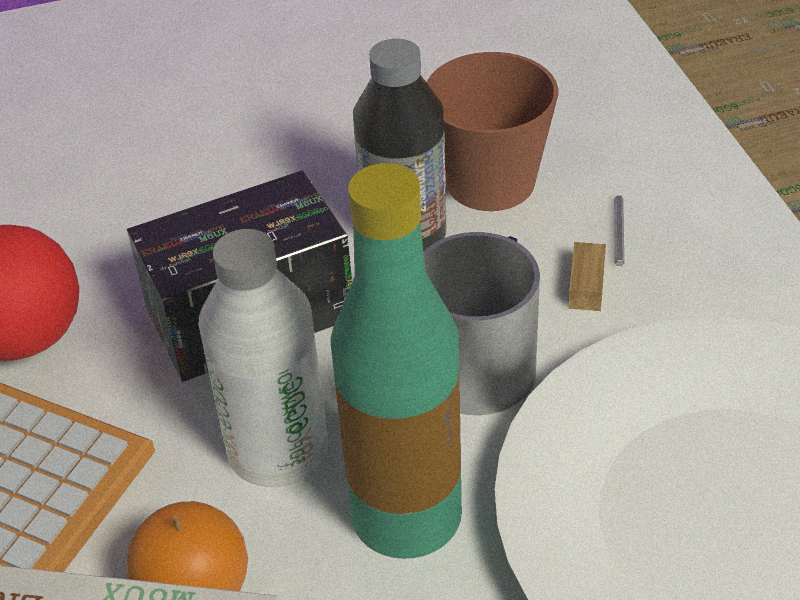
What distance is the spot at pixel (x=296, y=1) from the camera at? 1087 mm
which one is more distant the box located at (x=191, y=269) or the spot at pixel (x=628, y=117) the spot at pixel (x=628, y=117)
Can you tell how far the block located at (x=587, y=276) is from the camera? 829 mm
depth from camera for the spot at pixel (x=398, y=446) 643 mm
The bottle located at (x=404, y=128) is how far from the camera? 800 mm
